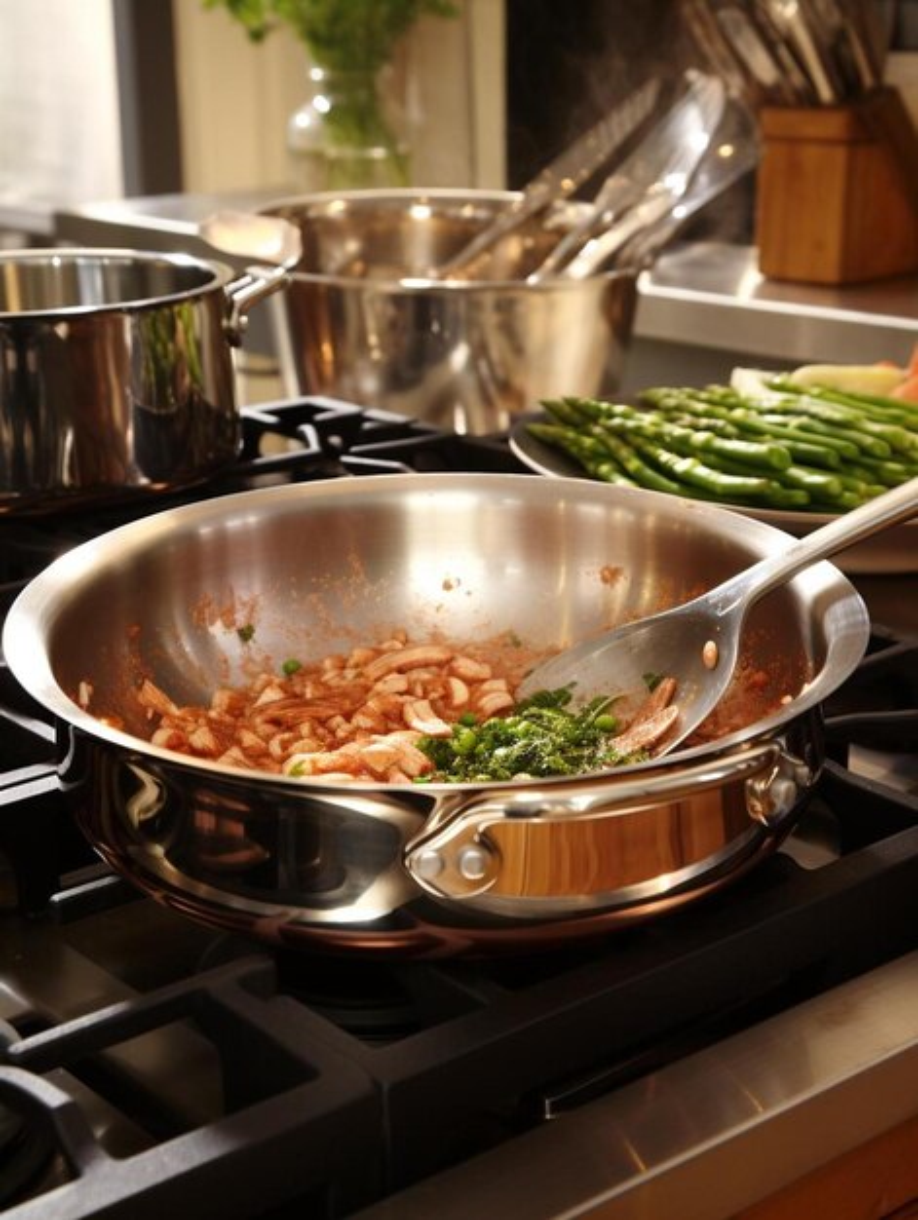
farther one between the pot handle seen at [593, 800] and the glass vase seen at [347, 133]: the glass vase
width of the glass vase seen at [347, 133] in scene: 0.4 ft
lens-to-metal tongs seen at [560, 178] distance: 5.8 ft
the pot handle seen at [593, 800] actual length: 0.5 ft
